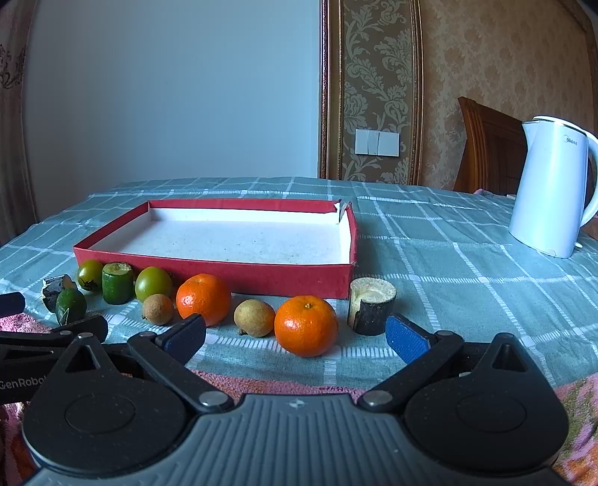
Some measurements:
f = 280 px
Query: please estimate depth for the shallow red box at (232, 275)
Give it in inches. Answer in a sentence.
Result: Along the camera's viewing axis, the shallow red box at (232, 275) is 9.0 inches out.
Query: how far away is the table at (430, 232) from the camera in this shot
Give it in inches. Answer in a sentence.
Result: Looking through the camera, the table at (430, 232) is about 15.2 inches away.
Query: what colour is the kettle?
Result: white
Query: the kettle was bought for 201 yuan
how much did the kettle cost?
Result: 201 yuan
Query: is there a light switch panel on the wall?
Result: yes, there is
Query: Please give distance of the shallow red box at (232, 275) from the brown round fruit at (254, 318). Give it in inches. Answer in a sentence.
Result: The 3D distance between the shallow red box at (232, 275) and the brown round fruit at (254, 318) comes to 2.3 inches.
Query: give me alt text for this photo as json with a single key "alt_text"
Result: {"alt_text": "a robot gripper facing a row of fruit and vegetable pieces beside a shallow open box on a checked cloth, with a kettle to the right"}
